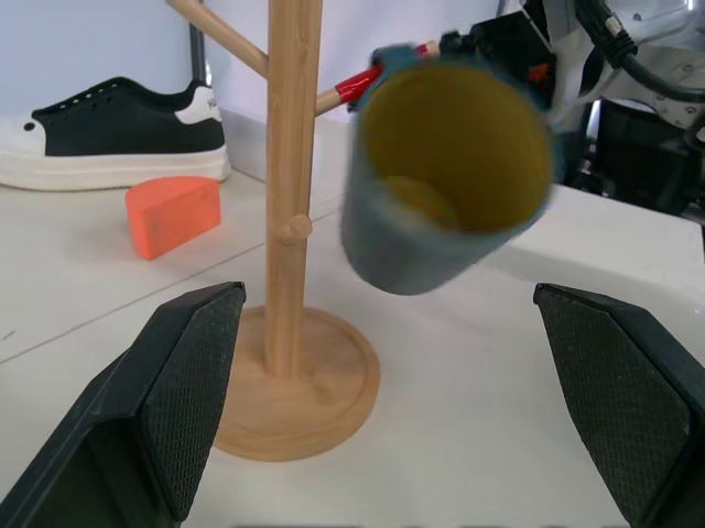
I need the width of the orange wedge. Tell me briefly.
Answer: roughly 9.1 centimetres
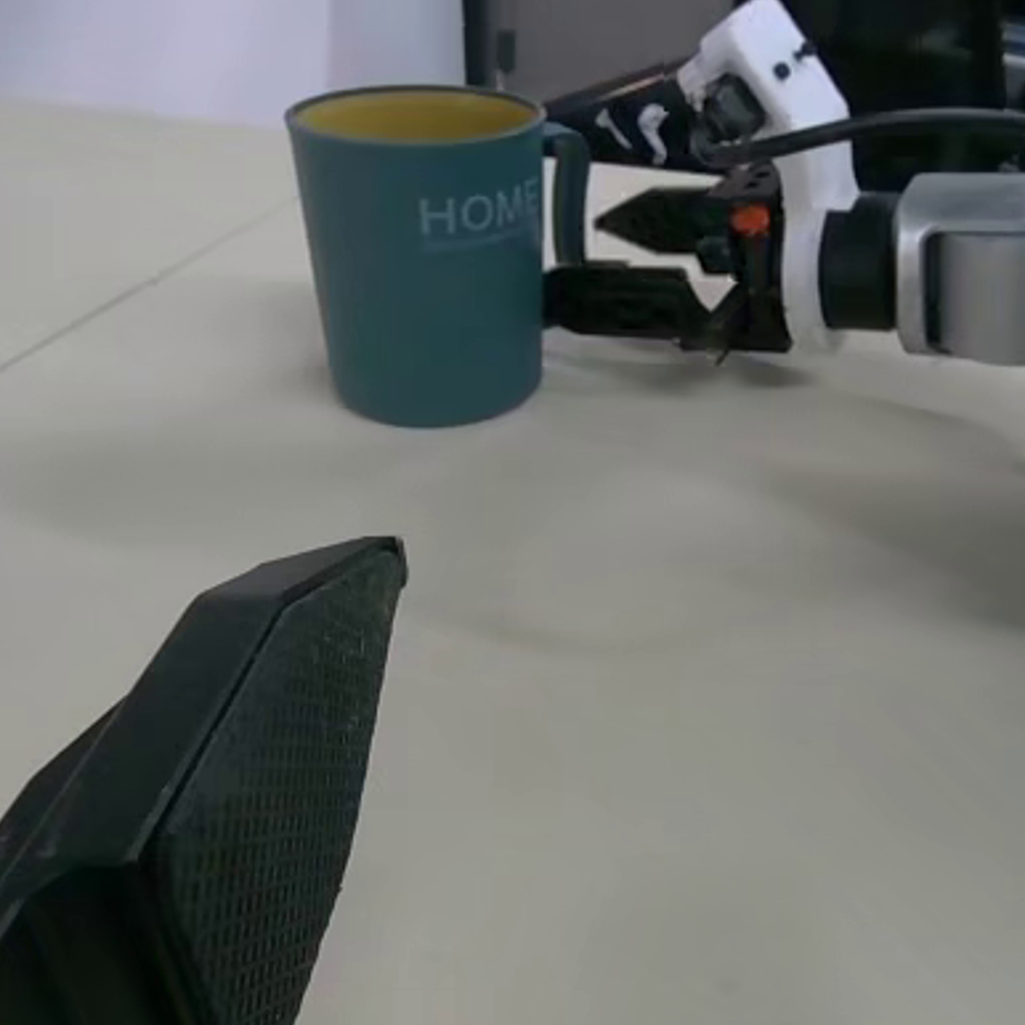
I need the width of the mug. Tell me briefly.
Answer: roughly 7.4 centimetres
